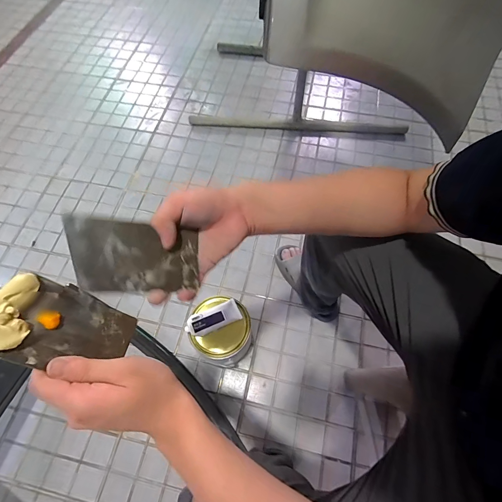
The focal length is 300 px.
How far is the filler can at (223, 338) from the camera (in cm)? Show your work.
Opposite edges: (218, 296), (218, 366)
Actual size ≈ 19.2 cm
Size in the image = 366 − 296 = 70 px
Distance from the camera = focal length × actual size / size in the image = 300 × 19.2 / 70 = 82.3 cm
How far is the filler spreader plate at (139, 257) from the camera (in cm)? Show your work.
Opposite edges: (69, 252), (197, 252)
Actual size ≈ 13.1 cm
Size in the image = 197 − 69 = 128 px
Distance from the camera = focal length × actual size / size in the image = 300 × 13.1 / 128 = 30.7 cm
